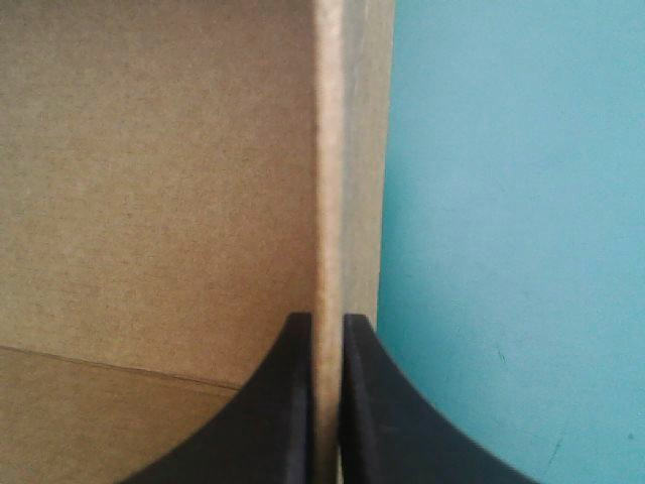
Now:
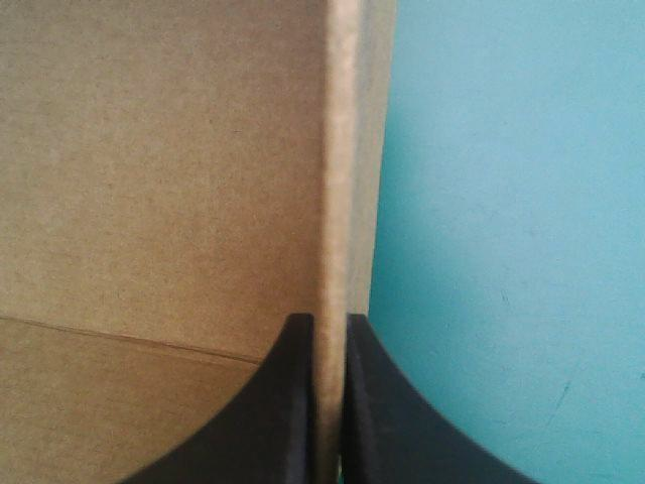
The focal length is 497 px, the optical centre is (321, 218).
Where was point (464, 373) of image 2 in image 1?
[460, 427]
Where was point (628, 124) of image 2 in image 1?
[617, 197]
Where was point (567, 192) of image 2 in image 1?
[561, 256]
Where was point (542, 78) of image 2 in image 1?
[538, 151]
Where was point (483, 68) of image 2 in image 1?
[483, 139]
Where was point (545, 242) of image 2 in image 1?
[540, 303]
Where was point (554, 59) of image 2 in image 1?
[549, 135]
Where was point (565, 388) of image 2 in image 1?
[558, 446]
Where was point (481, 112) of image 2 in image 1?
[481, 179]
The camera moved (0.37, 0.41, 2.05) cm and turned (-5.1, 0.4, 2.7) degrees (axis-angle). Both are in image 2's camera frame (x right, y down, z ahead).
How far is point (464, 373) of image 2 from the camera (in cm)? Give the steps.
In image 1: (460, 427)
Lens distortion: small
Without the rotation = (460, 427) rotated by (5.1, -0.4, -2.7) degrees = (460, 370)
Shift in x = 460 - 464 = -4 px, too small to triangulate
Depth by eye: about 26.9 cm
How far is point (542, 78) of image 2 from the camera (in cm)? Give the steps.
In image 1: (538, 151)
Lens distortion: small
Without the rotation = (538, 151) rotated by (5.1, -0.4, -2.7) degrees = (533, 95)
Shift in y = 95 - 78 = 17 px
Pixels from centre = 95 - 218 = -123 px
Depth = (focal length * move down - pixels from centre * move ahead) / shift = (497 * 0.41 - (-123) * 2.05) / 17 = (203.77 - (-252.15)) / 17 = 455.92 / 17 = 26.8 cm
